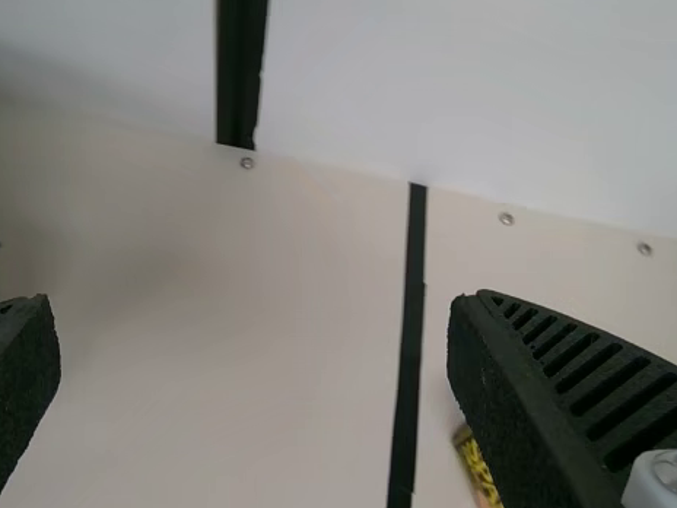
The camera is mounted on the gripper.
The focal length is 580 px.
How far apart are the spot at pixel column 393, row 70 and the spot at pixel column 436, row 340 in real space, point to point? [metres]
Roughly 0.224m.
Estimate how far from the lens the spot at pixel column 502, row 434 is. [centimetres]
Roughly 9.0cm.
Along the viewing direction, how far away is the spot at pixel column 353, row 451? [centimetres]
Roughly 41.3cm.
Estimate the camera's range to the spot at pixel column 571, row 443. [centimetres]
Roughly 7.4cm.
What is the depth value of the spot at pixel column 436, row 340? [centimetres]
Roughly 48.0cm.
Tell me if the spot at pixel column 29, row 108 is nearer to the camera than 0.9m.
Yes.
